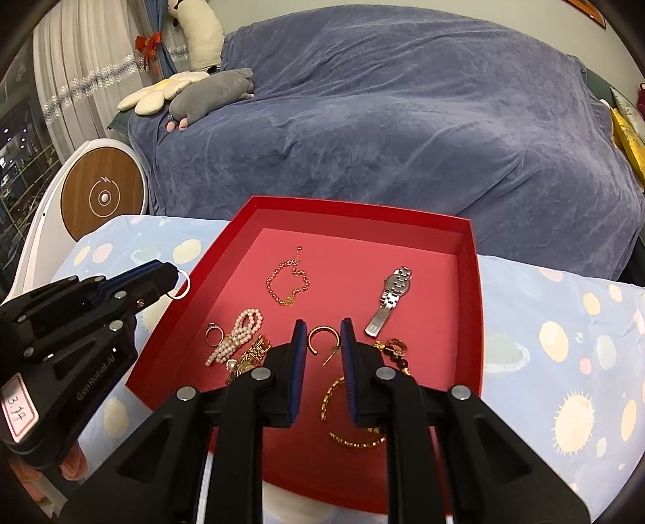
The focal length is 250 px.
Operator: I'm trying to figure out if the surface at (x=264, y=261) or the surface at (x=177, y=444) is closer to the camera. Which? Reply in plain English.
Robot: Looks like the surface at (x=177, y=444).
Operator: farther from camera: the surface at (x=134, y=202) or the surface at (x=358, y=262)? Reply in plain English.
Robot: The farther one is the surface at (x=134, y=202).
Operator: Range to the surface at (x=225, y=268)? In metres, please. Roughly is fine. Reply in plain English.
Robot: Maybe 0.25 meters.
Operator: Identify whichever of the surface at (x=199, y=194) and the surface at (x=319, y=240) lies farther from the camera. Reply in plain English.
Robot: The surface at (x=199, y=194).
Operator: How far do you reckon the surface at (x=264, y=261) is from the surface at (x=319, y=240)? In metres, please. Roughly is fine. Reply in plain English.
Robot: approx 0.07 meters
